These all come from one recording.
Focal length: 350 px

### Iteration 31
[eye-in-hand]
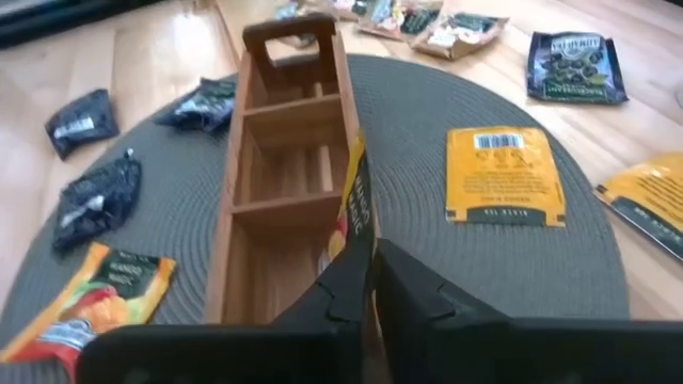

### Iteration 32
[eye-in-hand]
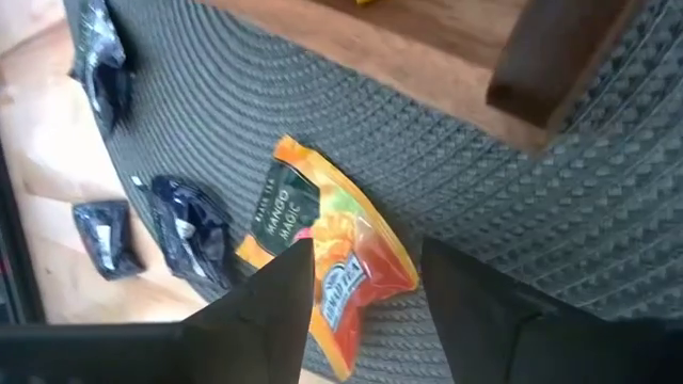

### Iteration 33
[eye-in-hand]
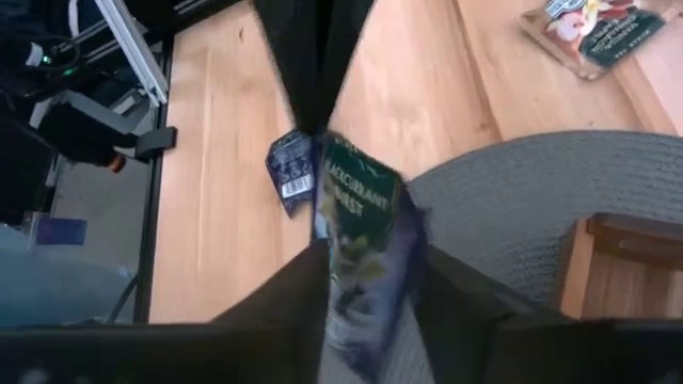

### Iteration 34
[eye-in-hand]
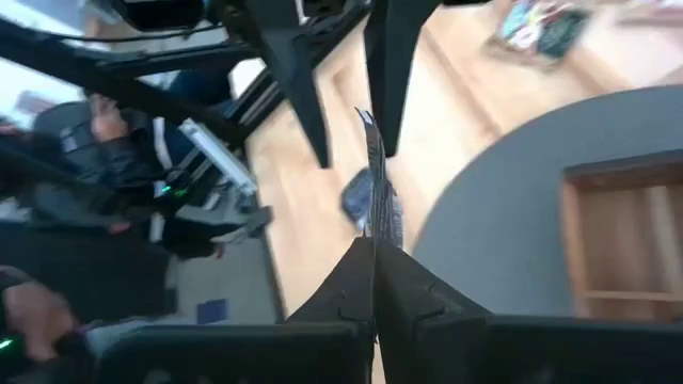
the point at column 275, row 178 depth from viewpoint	53.4 cm.
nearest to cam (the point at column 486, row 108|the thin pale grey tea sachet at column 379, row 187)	The thin pale grey tea sachet at column 379, row 187.
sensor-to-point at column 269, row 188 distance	53.8 cm.
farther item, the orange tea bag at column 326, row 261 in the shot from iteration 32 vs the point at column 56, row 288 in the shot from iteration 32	The point at column 56, row 288 in the shot from iteration 32.
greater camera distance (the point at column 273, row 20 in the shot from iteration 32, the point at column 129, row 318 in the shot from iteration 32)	The point at column 129, row 318 in the shot from iteration 32.
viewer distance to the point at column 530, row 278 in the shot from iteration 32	9.7 cm.
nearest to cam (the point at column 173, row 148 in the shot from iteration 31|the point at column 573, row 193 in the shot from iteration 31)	The point at column 573, row 193 in the shot from iteration 31.
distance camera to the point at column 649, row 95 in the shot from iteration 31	25.2 cm.
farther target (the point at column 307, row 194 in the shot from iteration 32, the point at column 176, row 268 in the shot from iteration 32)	The point at column 176, row 268 in the shot from iteration 32.
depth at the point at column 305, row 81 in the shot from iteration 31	28.3 cm.
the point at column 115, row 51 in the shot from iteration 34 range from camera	44.1 cm.
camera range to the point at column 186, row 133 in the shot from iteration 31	29.4 cm.
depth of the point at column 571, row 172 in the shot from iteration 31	21.7 cm.
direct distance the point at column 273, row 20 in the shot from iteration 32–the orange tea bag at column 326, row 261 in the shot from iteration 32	8.7 cm.
